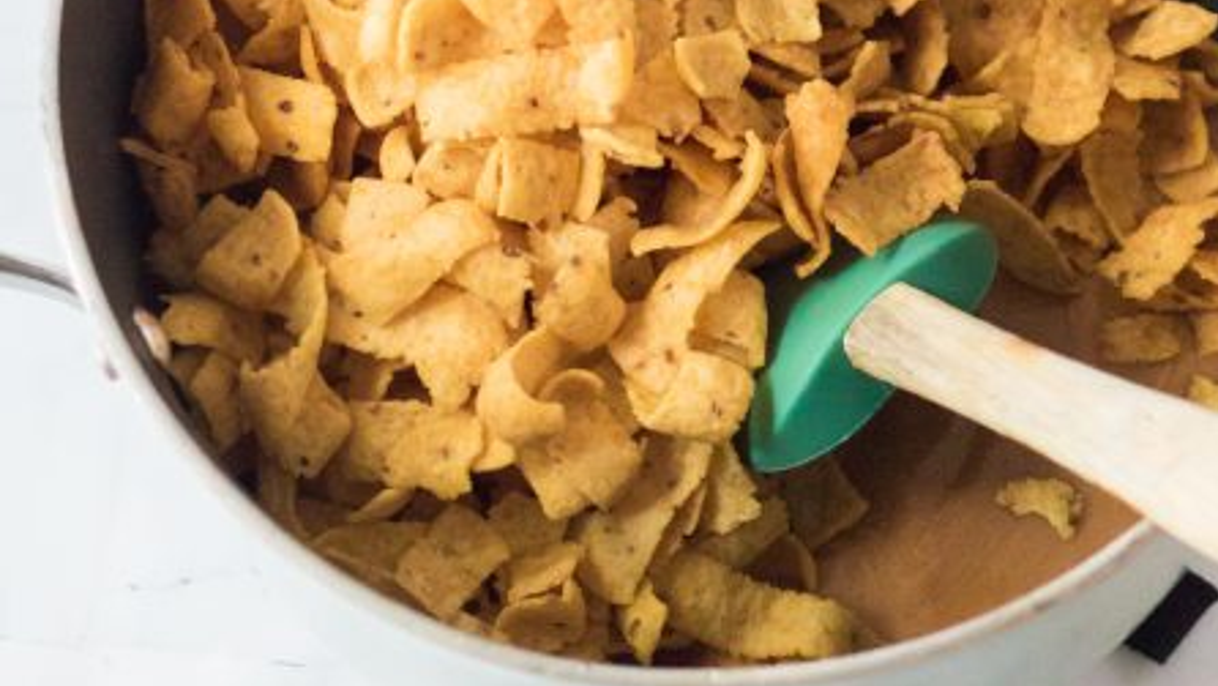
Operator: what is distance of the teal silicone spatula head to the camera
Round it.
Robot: 74 cm.
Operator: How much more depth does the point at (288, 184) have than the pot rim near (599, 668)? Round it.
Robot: 11 cm.
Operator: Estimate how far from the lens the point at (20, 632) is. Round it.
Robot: 82 cm.
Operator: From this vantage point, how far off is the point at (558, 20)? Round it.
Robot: 75 cm.
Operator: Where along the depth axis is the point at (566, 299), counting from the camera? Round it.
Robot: 74 cm.
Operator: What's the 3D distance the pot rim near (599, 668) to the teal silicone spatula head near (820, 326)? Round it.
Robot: 10 cm.
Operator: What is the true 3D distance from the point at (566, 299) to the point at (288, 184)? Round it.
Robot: 7 cm.
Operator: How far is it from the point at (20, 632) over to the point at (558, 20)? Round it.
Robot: 19 cm.
